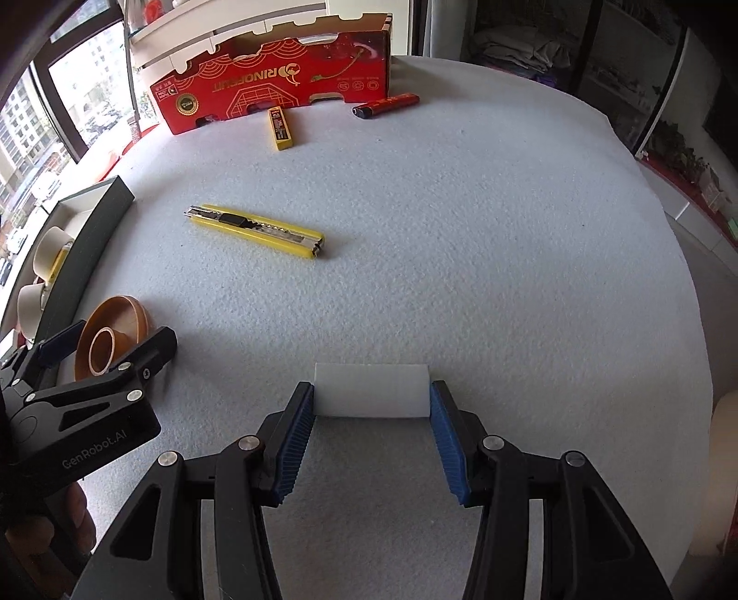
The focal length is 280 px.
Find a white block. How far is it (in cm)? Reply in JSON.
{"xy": [347, 390], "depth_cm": 11.7}
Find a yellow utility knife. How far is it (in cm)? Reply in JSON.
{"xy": [282, 236], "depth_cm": 15.5}
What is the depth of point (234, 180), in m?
0.195
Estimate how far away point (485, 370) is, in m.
0.130
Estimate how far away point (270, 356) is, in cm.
13.5
